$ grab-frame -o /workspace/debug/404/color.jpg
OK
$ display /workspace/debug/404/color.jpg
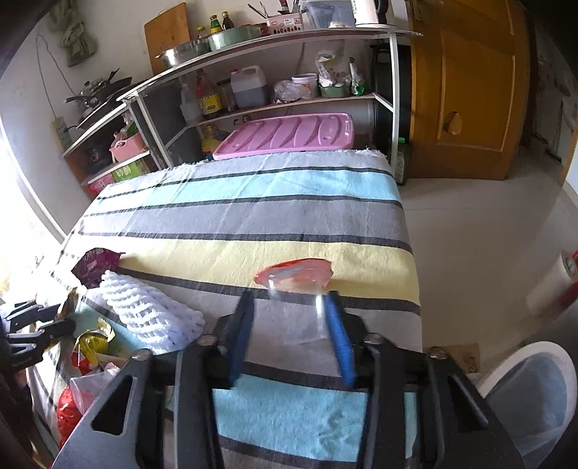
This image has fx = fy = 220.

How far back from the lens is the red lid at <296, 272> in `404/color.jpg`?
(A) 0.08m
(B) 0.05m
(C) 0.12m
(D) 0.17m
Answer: (C) 0.12m
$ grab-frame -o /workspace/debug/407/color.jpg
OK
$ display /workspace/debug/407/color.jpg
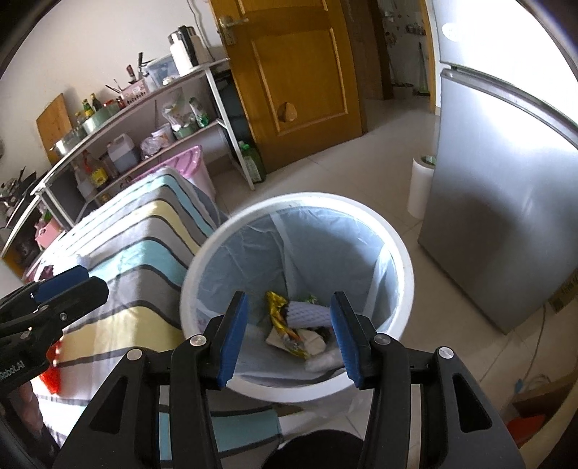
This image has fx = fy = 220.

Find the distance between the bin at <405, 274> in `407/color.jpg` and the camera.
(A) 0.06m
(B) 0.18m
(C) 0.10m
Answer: (B) 0.18m
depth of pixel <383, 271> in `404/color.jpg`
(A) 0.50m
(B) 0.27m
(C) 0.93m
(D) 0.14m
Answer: (D) 0.14m
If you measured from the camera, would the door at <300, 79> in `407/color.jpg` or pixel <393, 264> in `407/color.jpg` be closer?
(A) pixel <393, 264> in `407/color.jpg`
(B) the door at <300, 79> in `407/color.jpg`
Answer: (A) pixel <393, 264> in `407/color.jpg`
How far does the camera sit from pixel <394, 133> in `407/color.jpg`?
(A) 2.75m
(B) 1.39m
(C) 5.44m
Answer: (B) 1.39m
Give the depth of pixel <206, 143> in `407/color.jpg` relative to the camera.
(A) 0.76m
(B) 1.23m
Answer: (B) 1.23m
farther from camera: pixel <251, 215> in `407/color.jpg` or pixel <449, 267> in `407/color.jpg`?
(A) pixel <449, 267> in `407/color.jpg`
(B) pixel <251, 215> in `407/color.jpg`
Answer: (A) pixel <449, 267> in `407/color.jpg`
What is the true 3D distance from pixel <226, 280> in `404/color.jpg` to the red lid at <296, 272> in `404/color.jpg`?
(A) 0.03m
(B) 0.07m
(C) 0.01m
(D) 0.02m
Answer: (B) 0.07m
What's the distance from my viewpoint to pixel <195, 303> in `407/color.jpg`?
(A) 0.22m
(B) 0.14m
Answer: (A) 0.22m
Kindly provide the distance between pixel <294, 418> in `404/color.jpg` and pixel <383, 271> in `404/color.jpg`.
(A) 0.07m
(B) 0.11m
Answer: (B) 0.11m
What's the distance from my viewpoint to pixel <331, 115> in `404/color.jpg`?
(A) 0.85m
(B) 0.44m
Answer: (A) 0.85m
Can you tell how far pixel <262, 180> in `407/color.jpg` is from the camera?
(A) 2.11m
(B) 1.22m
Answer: (B) 1.22m
